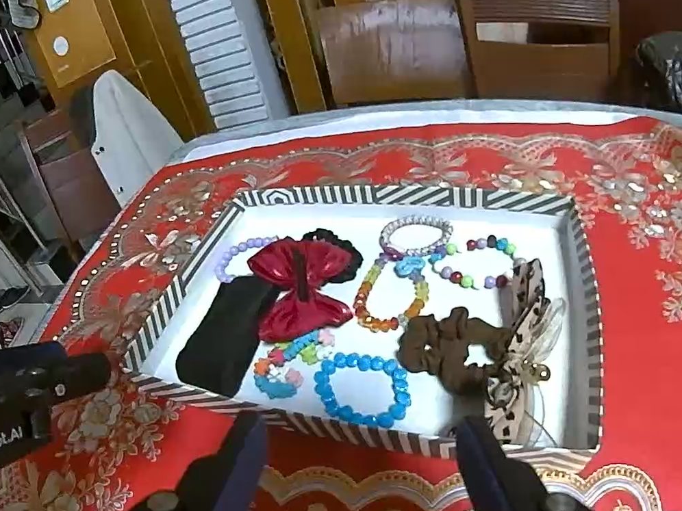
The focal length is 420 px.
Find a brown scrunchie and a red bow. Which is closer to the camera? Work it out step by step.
Brown scrunchie: pixel (431, 347), depth ≈ 27.8 cm
Red bow: pixel (298, 267), depth ≈ 33.0 cm
Comparison: 27.8 < 33.0
Closer: brown scrunchie
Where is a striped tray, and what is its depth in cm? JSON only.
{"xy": [545, 229], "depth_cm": 34.7}
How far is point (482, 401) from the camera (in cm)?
25.5
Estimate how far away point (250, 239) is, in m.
0.406
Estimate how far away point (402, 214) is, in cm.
38.7
